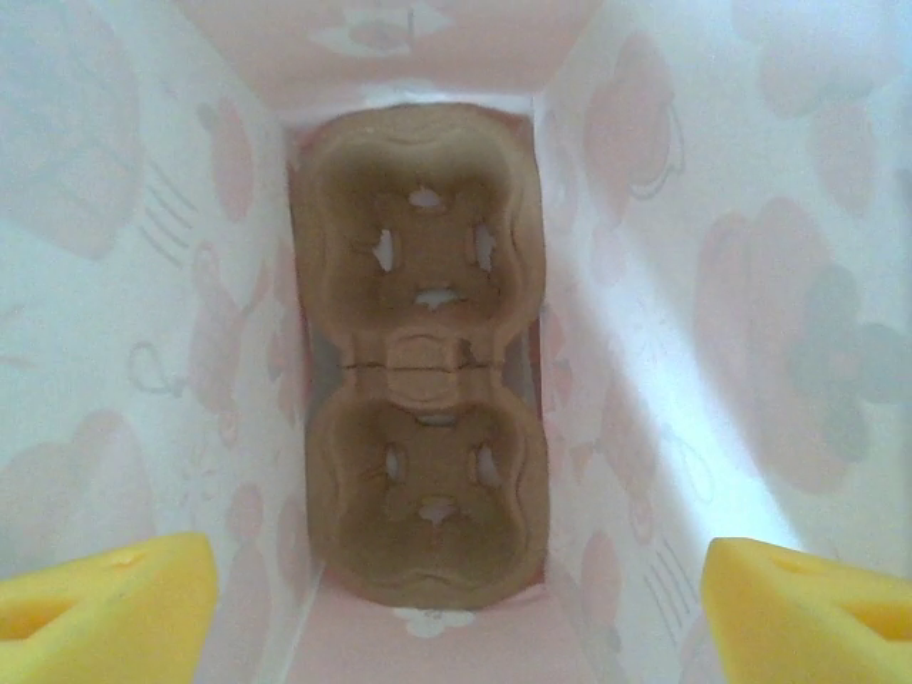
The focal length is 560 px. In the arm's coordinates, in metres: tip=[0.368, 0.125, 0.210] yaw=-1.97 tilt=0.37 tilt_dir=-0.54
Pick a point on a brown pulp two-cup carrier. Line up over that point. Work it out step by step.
Brown pulp two-cup carrier: pixel (421, 356)
Where the gripper would land: (441, 406)
Gap right in the image ~ -0.009 m
Gap up in the image ~ 0.021 m
Image right, in the arm's axes = (cos(yaw), sin(yaw)) = (cos(-1.97), sin(-1.97)) = (-0.389, -0.921)
Image up, in the arm's axes = (-sin(yaw), cos(yaw)) = (0.921, -0.389)
Move = gap right * image right + gap up * image up = -0.009 * (-0.389, -0.921) + 0.021 * (0.921, -0.389) = (0.023, 0.000) m
Goal = tip + move = (0.368, 0.125) + (0.023, 0.000) = (0.391, 0.125) m
Length of the move = sqrt(0.023**2 + 0.000**2) = 0.023 m
Lined up before moving (within 0.02 m)? 0.023 >= 0.02, so no
